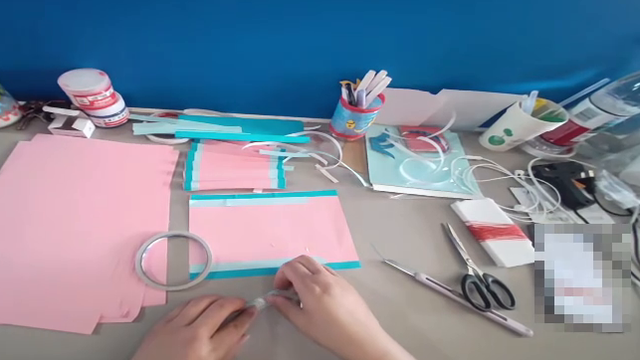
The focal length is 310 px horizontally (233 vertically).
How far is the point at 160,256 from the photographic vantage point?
1.127 ft

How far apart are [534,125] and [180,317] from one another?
0.590 m

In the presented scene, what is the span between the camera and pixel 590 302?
506mm

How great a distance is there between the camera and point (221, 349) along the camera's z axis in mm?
268

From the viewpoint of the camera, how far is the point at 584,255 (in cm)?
50.2

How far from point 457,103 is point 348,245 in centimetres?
36.9

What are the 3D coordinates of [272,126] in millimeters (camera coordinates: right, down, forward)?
(-83, -120, 522)

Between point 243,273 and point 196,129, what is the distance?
29.2cm

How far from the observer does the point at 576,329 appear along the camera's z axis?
0.508 meters

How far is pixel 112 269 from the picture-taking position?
322 millimetres

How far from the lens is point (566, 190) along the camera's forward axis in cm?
54.9

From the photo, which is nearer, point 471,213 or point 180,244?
point 180,244

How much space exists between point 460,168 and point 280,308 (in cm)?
40.0

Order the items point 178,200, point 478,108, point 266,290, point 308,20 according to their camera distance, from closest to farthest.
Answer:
point 266,290, point 178,200, point 308,20, point 478,108

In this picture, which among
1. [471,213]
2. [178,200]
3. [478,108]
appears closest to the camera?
[178,200]

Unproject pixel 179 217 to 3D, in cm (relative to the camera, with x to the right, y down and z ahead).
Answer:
(-18.5, 6.6, 38.3)

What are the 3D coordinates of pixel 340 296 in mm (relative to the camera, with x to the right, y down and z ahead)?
(17, 148, 306)

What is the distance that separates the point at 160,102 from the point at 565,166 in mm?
671

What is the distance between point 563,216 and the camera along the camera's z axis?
1.787ft

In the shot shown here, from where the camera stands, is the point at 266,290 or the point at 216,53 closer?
the point at 266,290

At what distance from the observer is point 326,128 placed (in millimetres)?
544

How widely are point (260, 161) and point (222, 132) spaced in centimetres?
9.4

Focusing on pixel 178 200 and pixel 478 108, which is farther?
pixel 478 108
